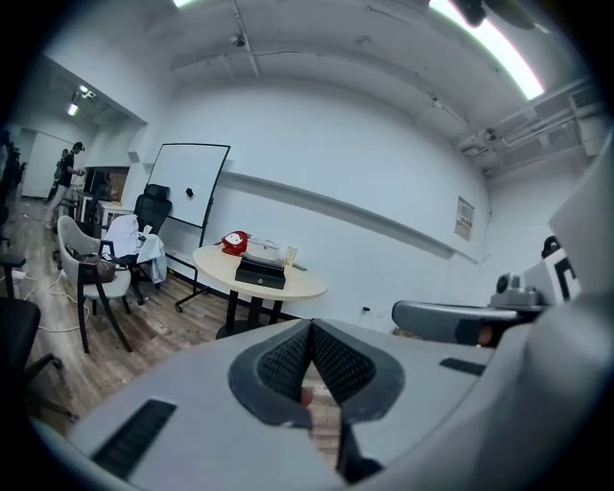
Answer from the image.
> For this image, determine the depth of pixel [316, 259]. [cm] Return JSON.
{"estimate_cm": 153}
> Need the closer of pixel [204, 263] and pixel [378, 329] to the camera. Return JSON.
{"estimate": "pixel [204, 263]"}
> Please tell me the depth of pixel [353, 315] as seen from the camera. [cm] Return JSON.
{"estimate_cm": 157}
> Is it the case that pixel [364, 323] lies farther from the camera than pixel [220, 167]? Return JSON.
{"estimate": true}
> What's the z-distance of pixel [203, 227] from the camera in cm? Return JSON.
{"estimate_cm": 125}
> Say how far pixel [316, 259] is from pixel [220, 167]. [cm] Return JSON.
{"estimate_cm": 138}
> Compute the norm of the vector from pixel [364, 323] to pixel [203, 227]. [cm] Return JSON.
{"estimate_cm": 208}
